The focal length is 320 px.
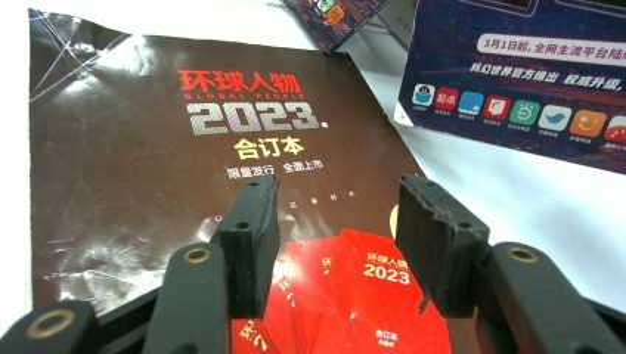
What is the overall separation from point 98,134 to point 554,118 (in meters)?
0.24

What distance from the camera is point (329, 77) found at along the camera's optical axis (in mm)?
247

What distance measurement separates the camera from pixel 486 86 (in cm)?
19.7

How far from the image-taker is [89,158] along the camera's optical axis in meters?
0.14

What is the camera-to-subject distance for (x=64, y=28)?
0.558ft

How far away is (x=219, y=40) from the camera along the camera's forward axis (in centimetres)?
21.9

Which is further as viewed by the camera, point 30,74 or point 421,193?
point 30,74

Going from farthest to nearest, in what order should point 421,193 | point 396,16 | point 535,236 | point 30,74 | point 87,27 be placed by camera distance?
point 396,16 > point 535,236 > point 87,27 > point 30,74 > point 421,193

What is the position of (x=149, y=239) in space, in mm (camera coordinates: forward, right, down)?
(131, -67, 26)

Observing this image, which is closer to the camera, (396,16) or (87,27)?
(87,27)

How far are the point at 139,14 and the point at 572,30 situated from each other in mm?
254

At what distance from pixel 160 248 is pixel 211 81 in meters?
0.11

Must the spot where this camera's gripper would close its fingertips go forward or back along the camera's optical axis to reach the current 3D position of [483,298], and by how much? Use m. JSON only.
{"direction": "back", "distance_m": 0.045}

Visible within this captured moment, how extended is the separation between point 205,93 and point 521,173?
0.27 meters

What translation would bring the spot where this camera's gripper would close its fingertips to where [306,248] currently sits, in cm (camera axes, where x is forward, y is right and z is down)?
(4.3, -1.3, 2.7)

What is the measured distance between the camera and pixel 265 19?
0.26m

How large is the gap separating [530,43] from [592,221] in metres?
0.20

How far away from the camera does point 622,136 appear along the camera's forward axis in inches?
6.53

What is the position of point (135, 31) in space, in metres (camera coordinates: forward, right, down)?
(0.193, -0.108, -0.089)

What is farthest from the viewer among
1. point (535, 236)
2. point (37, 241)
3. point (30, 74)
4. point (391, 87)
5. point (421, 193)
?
point (391, 87)

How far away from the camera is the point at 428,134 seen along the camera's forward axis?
25.5cm

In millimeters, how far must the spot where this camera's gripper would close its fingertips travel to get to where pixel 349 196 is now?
73

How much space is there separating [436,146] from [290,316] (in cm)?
17.7

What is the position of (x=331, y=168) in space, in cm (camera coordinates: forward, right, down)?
(19.3, 1.1, -0.5)

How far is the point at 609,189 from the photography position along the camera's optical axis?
331 mm

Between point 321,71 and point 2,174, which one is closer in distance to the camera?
point 2,174

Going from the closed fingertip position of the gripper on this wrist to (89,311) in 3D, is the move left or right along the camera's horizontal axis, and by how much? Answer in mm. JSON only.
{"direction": "left", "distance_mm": 47}
